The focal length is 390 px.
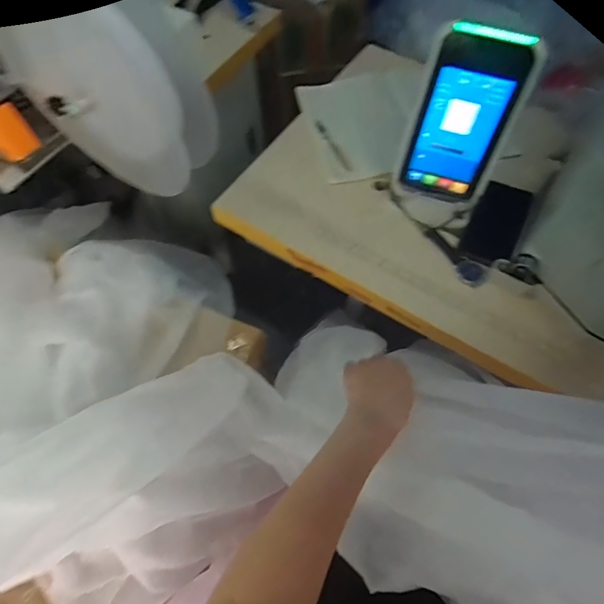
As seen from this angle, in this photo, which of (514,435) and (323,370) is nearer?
(514,435)

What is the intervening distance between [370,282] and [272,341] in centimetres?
60.8

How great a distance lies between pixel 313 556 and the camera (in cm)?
33.9

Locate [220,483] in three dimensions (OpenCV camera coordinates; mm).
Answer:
(-135, 300, 649)

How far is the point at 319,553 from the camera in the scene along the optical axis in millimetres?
342

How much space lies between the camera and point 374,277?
0.584 metres

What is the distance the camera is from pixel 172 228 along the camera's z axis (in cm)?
118.4

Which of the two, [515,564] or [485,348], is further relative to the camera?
[485,348]

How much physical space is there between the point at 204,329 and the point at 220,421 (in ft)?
0.577

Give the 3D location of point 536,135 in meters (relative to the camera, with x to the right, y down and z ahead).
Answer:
(0.460, -0.327, 0.768)

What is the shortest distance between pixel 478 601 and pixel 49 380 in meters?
0.647

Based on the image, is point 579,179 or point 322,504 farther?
point 579,179

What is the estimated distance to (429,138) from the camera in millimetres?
531

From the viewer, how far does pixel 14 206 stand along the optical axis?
1.039 meters

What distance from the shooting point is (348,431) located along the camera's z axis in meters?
0.398

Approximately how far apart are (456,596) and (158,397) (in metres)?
0.481

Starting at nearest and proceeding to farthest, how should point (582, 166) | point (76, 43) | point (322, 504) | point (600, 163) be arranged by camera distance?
point (322, 504) → point (76, 43) → point (600, 163) → point (582, 166)

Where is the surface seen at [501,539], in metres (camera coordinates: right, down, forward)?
(0.205, 0.243, 0.399)

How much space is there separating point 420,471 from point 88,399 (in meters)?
0.499

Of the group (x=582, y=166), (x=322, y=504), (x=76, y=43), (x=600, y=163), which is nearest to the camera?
(x=322, y=504)

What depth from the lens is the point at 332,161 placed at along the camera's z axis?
0.664 m

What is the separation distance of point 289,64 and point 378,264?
776mm

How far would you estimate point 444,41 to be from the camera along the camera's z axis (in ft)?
1.503
